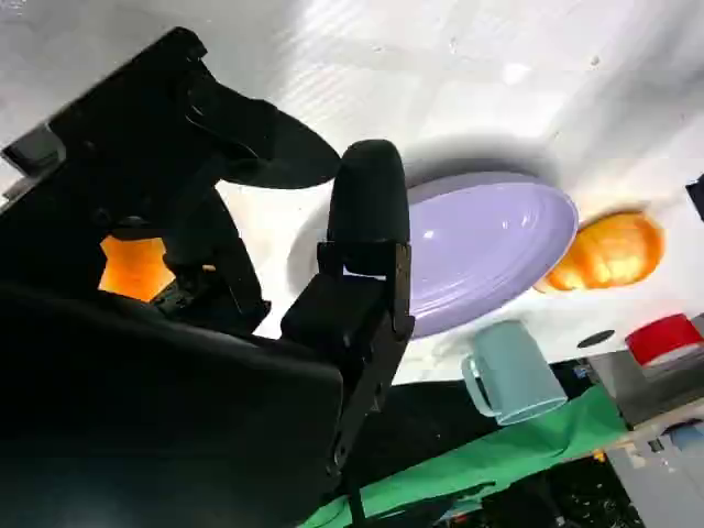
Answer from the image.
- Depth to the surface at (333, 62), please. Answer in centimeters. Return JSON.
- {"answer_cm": 17.7}
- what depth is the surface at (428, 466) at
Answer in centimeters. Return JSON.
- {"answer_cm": 88.8}
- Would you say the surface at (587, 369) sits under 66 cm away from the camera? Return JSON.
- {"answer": false}
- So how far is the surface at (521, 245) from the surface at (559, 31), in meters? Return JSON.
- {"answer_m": 0.165}
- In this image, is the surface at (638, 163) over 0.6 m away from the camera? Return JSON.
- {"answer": false}
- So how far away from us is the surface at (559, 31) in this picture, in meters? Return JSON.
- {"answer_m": 0.192}
